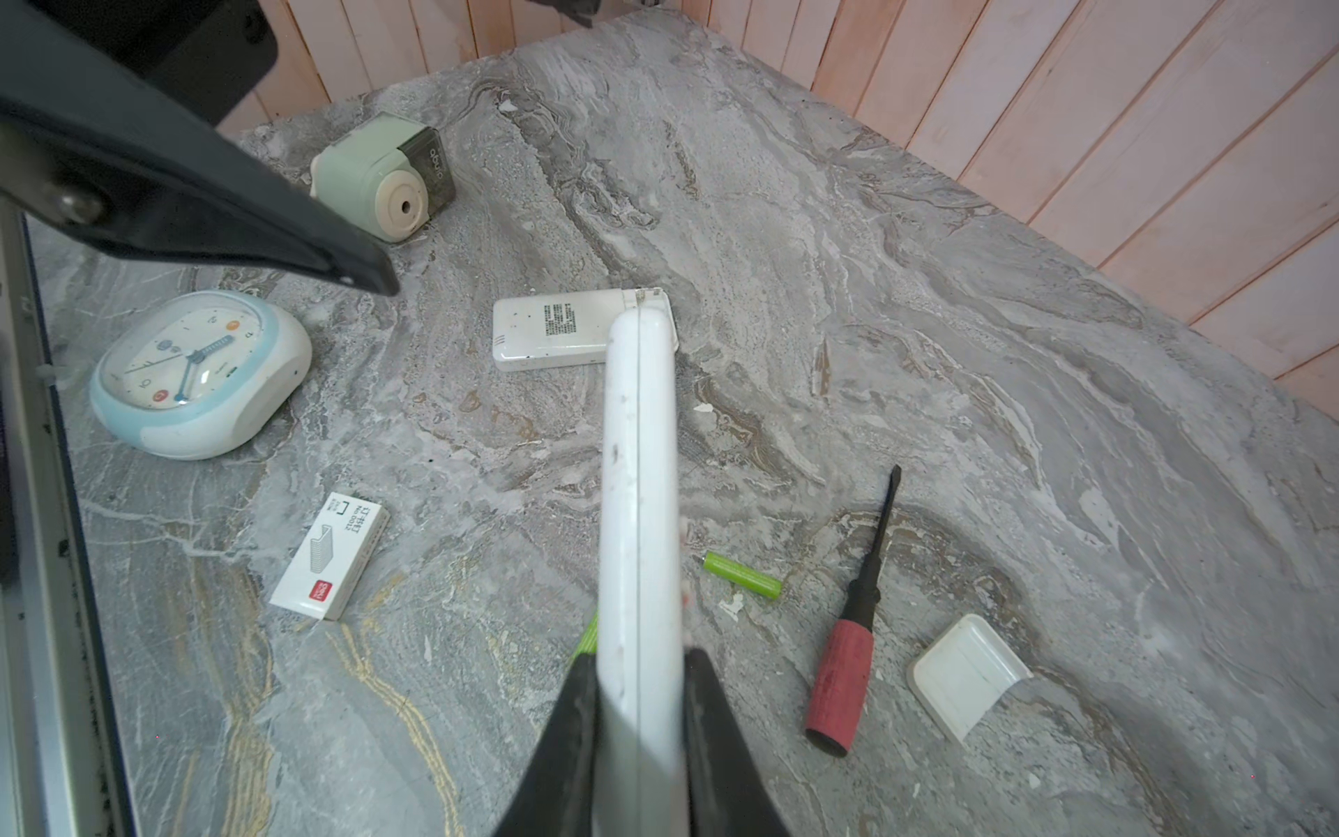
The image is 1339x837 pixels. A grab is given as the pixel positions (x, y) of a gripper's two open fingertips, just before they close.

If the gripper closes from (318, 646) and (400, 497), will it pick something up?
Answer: Yes

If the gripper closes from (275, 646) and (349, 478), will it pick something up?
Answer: Yes

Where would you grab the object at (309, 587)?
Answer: [[294, 546], [383, 571]]

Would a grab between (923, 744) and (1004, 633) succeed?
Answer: Yes

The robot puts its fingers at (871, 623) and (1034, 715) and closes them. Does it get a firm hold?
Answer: No

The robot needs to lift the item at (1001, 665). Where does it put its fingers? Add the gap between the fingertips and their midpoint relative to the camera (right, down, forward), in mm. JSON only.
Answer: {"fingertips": [[900, 727], [992, 614]], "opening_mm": 83, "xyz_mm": [164, 126, 243]}

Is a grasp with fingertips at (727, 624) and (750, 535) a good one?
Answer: Yes

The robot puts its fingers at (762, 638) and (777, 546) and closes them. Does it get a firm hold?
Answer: Yes

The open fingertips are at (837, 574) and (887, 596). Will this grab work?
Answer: Yes

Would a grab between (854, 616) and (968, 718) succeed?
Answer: No

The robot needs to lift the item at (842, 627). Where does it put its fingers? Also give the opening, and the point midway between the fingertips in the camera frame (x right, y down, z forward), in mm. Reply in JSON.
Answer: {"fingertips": [[791, 605], [901, 700]], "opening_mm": 64, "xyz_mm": [108, 117, 242]}

